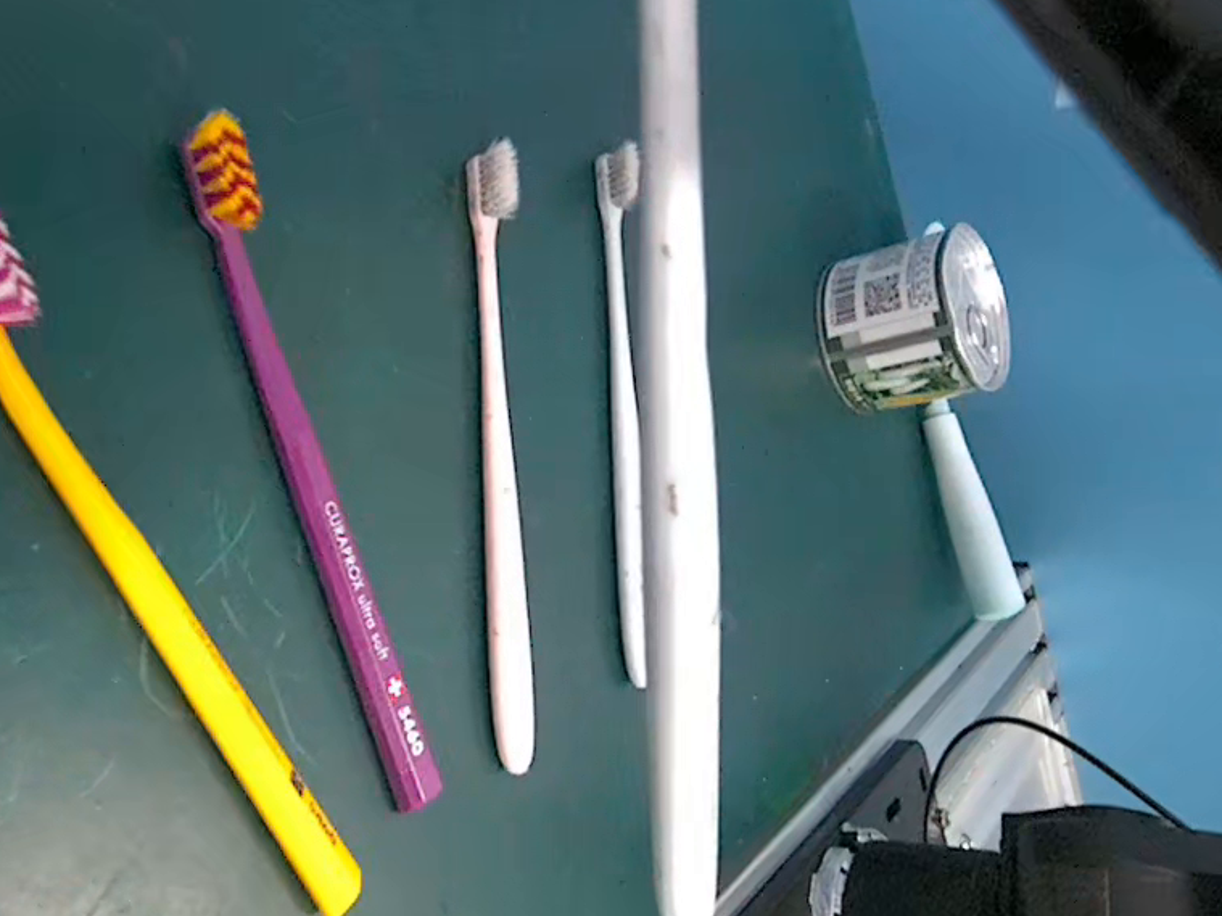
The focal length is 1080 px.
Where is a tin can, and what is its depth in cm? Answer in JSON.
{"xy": [916, 305], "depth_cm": 48.1}
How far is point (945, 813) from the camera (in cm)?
50.3
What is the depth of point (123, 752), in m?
0.24
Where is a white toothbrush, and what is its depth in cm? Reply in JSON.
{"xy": [488, 177], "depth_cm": 34.4}
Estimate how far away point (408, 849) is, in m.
0.29
